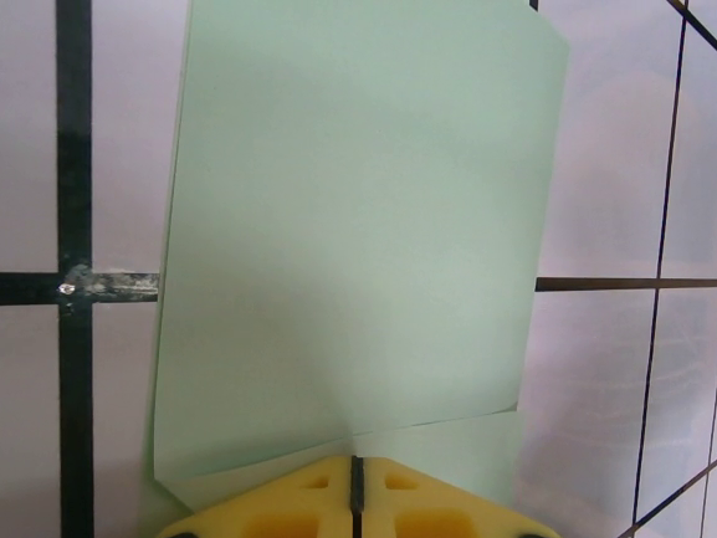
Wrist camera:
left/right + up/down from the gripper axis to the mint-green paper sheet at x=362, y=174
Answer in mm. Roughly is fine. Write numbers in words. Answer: right one millimetre, then up fifty-three millimetres
